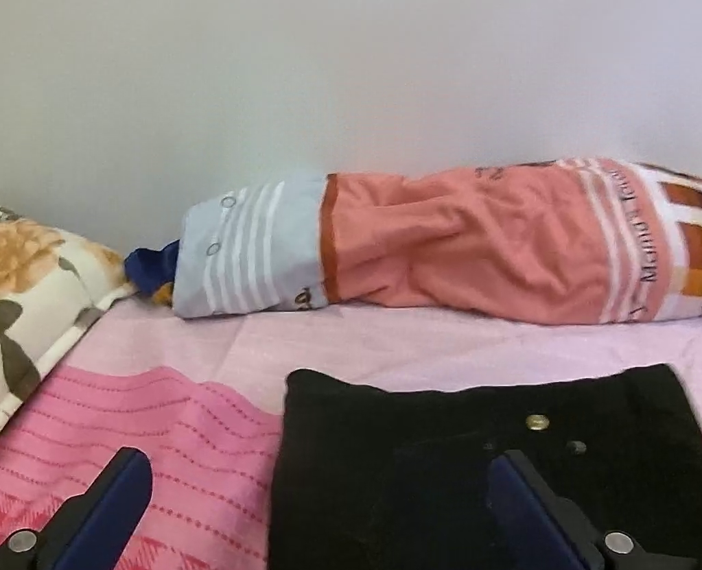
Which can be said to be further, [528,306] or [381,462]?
[528,306]

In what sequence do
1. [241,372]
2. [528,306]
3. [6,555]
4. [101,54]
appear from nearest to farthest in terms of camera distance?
[6,555] → [241,372] → [528,306] → [101,54]

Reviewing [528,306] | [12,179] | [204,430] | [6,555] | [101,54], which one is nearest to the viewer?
[6,555]

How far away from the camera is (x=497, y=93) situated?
0.429 metres

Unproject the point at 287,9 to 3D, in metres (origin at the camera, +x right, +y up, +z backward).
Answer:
(-0.065, 0.315, -0.400)

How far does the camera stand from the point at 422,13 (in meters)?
0.394

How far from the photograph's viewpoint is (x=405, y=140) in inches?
18.41

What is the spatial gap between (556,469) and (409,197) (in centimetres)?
29.9

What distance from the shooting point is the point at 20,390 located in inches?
10.37

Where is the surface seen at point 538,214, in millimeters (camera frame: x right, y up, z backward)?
(180, 71, -375)

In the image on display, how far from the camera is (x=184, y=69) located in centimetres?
43.8

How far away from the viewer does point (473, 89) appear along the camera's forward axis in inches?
16.94

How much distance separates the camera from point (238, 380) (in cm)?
31.1

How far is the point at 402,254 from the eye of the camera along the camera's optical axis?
1.267 ft

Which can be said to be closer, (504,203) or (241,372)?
(241,372)

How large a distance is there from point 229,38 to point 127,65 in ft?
0.468

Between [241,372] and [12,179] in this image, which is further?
[12,179]

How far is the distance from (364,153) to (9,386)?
43.9 centimetres

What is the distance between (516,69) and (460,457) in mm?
419

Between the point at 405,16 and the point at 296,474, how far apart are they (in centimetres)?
45.3

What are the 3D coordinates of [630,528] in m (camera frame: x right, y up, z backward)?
(0.144, -0.115, -0.150)

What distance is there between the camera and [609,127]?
1.395 feet

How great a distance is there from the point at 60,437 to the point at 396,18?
1.694 feet
